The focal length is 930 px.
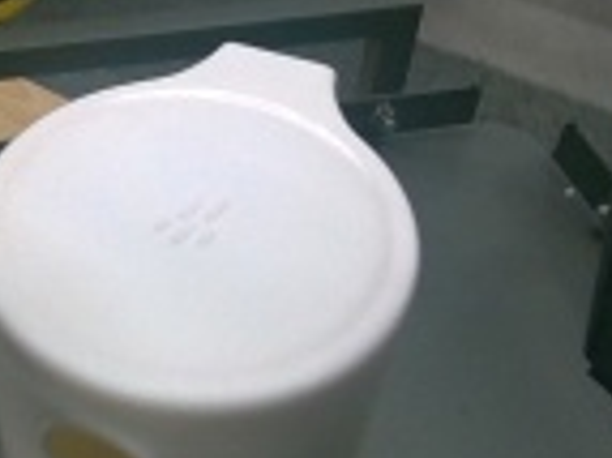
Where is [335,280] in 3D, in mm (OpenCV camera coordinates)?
(4, 7, 137)

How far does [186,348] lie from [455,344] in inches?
7.60

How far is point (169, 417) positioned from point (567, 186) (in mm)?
273

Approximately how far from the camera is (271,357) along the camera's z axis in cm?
12.6

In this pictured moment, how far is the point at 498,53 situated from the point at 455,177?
4.664 ft

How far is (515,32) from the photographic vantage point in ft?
5.789

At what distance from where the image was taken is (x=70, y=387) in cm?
12.3

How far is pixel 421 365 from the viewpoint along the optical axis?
0.983 feet

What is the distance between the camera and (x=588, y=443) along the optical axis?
0.291m

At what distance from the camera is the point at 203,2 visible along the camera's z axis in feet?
5.698

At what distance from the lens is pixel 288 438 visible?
0.132 m

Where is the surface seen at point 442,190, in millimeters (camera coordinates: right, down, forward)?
(48, -15, 354)

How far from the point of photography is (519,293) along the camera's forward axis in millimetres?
327

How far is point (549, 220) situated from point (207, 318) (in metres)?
0.245

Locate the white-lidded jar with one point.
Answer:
(194, 336)
